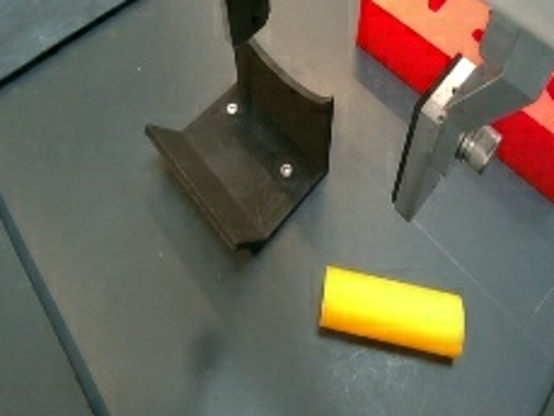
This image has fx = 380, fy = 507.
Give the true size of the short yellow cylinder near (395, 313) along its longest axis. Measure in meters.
0.10 m.

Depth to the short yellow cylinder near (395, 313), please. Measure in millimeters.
266 mm.

